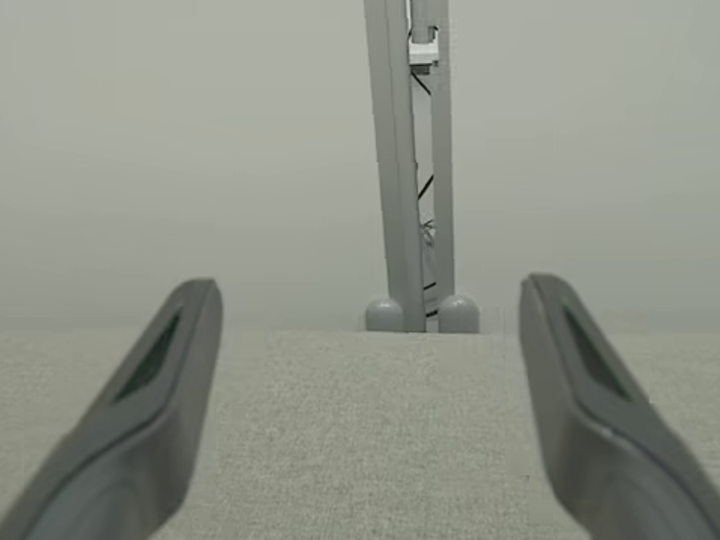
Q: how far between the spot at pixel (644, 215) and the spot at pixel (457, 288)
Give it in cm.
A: 18.7 cm
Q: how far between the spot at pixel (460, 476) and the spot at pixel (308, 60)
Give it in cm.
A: 44.1 cm
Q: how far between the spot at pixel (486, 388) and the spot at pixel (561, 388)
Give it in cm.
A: 30.5 cm
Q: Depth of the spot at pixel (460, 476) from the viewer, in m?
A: 0.319 m
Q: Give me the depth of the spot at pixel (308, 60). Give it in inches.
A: 25.7 in
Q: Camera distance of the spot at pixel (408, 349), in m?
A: 0.425 m
